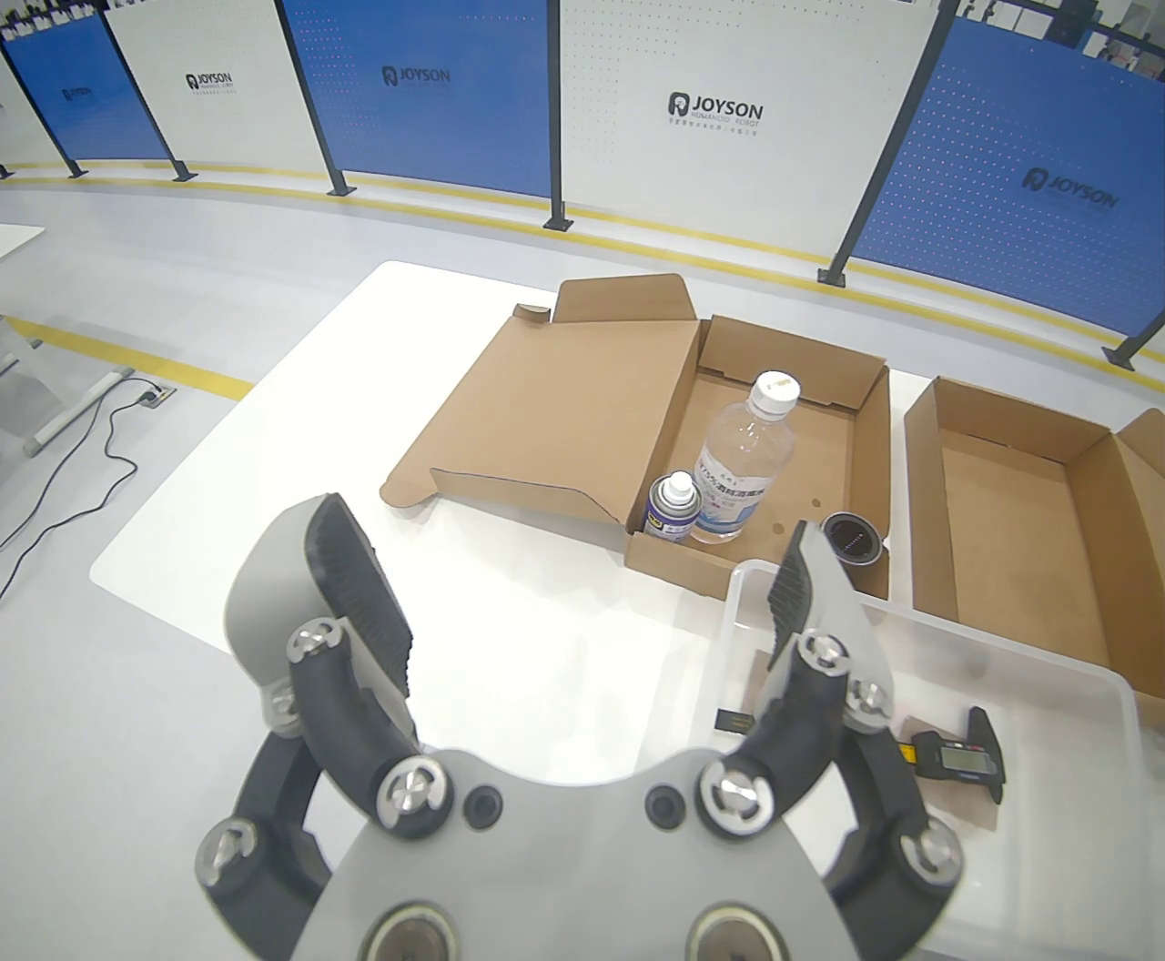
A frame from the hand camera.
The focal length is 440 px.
Does a 1.7 centimeters opening suffice to grasp the small spray can near (673, 499) across its width? no
What's the camera's distance to the small spray can near (673, 499)? Tell me briefly. It's about 33.9 centimeters away.
